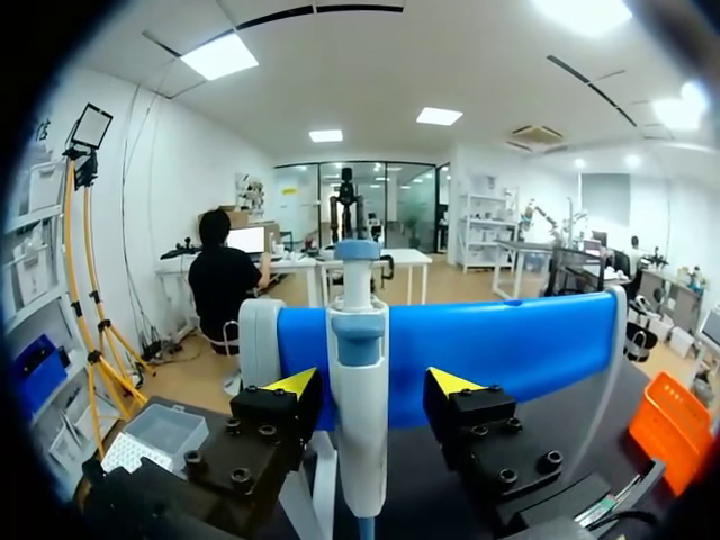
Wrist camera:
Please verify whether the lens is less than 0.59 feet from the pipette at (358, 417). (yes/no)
yes
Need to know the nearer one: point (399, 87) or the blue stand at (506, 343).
blue stand at (506, 343)
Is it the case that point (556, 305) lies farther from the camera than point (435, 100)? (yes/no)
no
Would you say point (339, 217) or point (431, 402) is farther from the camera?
point (339, 217)
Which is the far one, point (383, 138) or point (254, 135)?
point (383, 138)
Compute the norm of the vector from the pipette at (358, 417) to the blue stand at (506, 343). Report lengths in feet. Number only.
0.3
